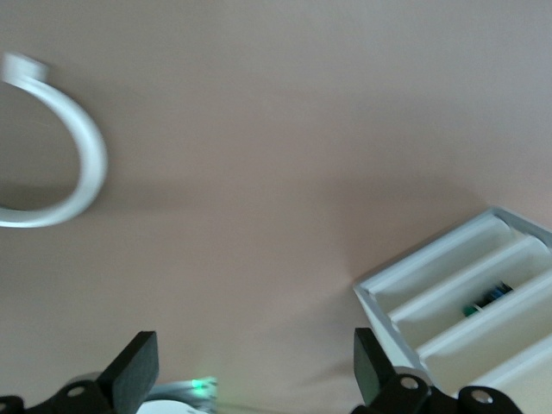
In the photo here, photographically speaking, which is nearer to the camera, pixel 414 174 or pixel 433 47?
pixel 433 47

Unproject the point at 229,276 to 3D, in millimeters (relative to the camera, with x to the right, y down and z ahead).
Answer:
(-72, 98, 497)

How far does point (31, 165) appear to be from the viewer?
0.362 metres

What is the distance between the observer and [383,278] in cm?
54.9

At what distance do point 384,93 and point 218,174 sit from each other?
0.237 meters

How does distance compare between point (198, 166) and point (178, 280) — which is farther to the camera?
point (178, 280)

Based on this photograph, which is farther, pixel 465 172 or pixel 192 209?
pixel 465 172

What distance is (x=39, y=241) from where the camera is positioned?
40.0cm

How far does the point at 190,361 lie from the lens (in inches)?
21.80

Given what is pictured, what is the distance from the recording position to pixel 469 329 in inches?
16.43

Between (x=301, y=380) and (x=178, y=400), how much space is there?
0.764ft

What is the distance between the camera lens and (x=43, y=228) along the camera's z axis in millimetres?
395

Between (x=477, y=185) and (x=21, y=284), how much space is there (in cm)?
67.4

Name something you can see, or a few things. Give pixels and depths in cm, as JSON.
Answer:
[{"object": "drawer fronts", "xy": [466, 297], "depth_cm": 47.9}]

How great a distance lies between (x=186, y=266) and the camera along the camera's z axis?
470 mm

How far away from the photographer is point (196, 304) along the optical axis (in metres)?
0.504

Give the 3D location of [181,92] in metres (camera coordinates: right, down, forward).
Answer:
(-0.108, -0.131, 0.369)

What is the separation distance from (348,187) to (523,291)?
0.858 ft
